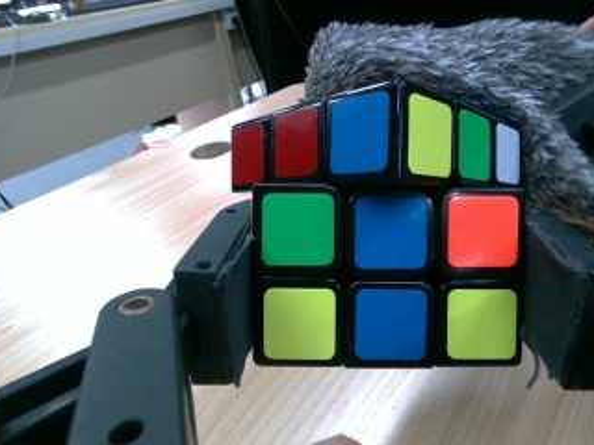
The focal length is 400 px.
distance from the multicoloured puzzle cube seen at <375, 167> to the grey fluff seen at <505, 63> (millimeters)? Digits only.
71
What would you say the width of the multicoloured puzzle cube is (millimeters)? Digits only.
60
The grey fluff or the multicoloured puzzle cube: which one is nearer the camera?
multicoloured puzzle cube
